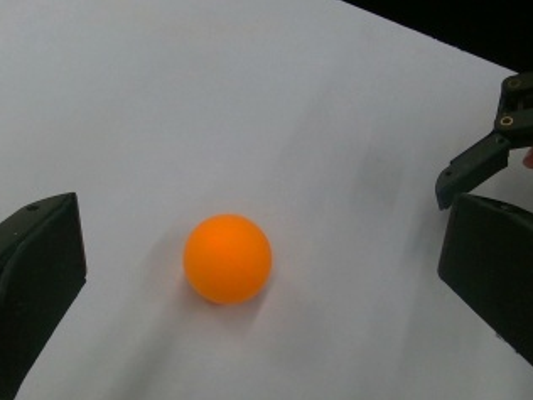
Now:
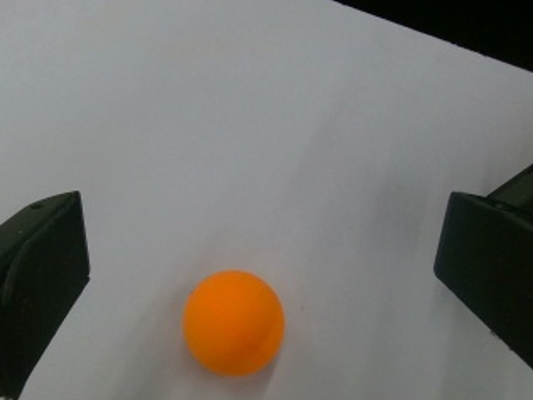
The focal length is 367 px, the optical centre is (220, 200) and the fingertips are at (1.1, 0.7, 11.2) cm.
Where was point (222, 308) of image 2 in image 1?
[219, 243]
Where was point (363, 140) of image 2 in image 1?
[348, 119]
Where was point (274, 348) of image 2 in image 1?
[263, 279]
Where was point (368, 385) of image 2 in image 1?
[344, 321]
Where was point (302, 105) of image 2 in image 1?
[294, 86]
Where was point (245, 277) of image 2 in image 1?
[239, 221]
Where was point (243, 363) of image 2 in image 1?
[236, 289]
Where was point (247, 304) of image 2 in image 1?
[240, 240]
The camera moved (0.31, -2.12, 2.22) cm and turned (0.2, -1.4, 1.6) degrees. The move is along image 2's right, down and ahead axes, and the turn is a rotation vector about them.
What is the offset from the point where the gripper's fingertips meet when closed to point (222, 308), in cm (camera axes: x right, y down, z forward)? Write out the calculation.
In image 1: (219, 243)
Lens distortion: small
Corrected for the turn = (219, 243) rotated by (-0.2, 1.4, -1.6) degrees = (229, 244)
Disparity in y = 244 - 308 = -64 px
Pixels from centre = 244 - 200 = 44 px
Depth = (focal length · move down - pixels from centre · move ahead) / disparity = (367 · (-2.12) - 44 · 2.22) / (-64) = (-778.04 - 97.68) / (-64) = -875.72 / (-64) = 13.7 cm
Right of the camera = (x - centre x) · depth / focal length = (222 - 220) · 13.7 / 367 = 0.1 cm
Down from the camera = (y - centre y) · depth / focal length = (308 - 200) · 13.7 / 367 = 4.0 cm
From the fingertips = (right, down, depth) - fingertips = (0.1, 4.0, 13.7) - (1.1, 0.7, 11.2) = (-1.0, 3.3, 2.5) cm
Would the fingertips close on that exact spot? no
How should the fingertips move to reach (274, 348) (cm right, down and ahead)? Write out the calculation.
In image 1: (263, 279)
Lens distortion: small
Corrected for the turn = (263, 279) rotated by (-0.2, 1.4, -1.6) degrees = (274, 279)
Disparity in y = 279 - 348 = -69 px
Pixels from centre = 279 - 200 = 79 px
Depth = (focal length · move down - pixels from centre · move ahead) / disparity = (367 · (-2.12) - 79 · 2.22) / (-69) = (-778.04 - 175.38) / (-69) = -953.42 / (-69) = 13.8 cm
Right of the camera = (x - centre x) · depth / focal length = (274 - 220) · 13.8 / 367 = 2.0 cm
Down from the camera = (y - centre y) · depth / focal length = (348 - 200) · 13.8 / 367 = 5.6 cm
From the fingertips = (right, down, depth) - fingertips = (2.0, 5.6, 13.8) - (1.1, 0.7, 11.2) = (0.9, 4.9, 2.6) cm
Would the fingertips close on that exact spot? no
